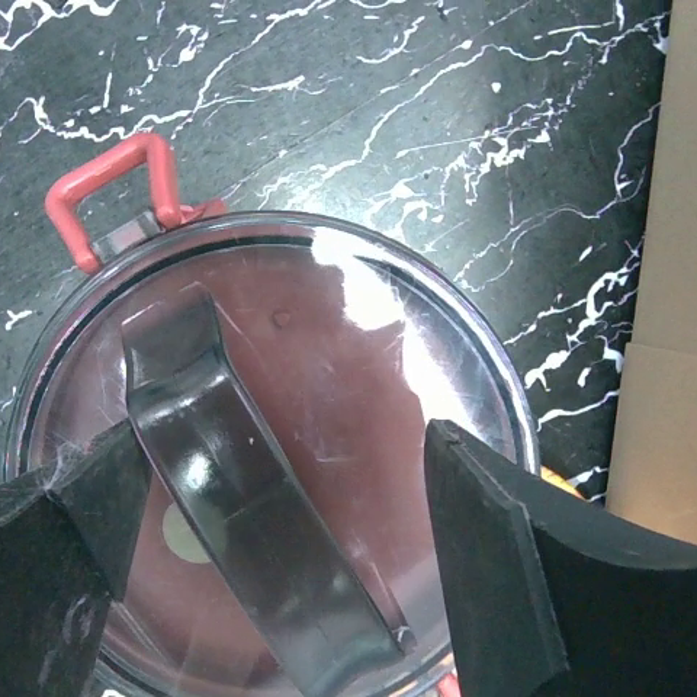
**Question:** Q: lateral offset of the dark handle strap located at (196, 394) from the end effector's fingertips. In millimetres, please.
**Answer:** left by 17 millimeters

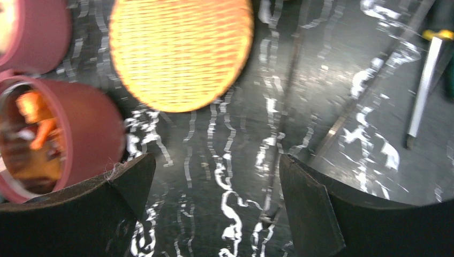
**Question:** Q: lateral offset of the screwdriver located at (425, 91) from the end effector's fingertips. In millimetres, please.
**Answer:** right by 191 millimeters

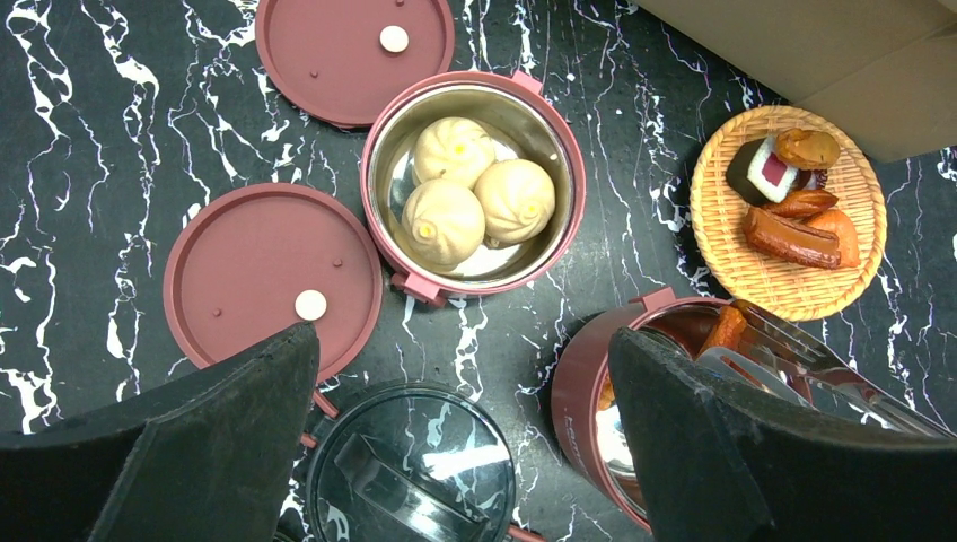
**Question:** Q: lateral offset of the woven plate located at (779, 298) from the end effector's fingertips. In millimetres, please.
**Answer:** right by 250 millimeters

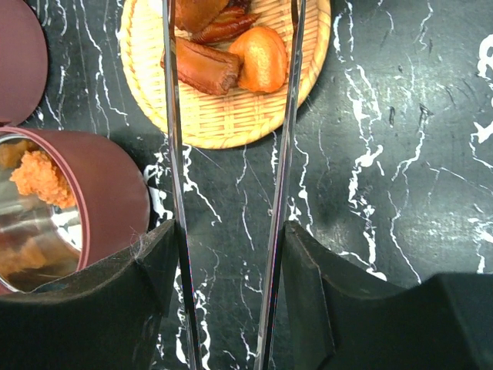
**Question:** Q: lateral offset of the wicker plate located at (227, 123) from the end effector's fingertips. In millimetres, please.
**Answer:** left by 6 millimeters

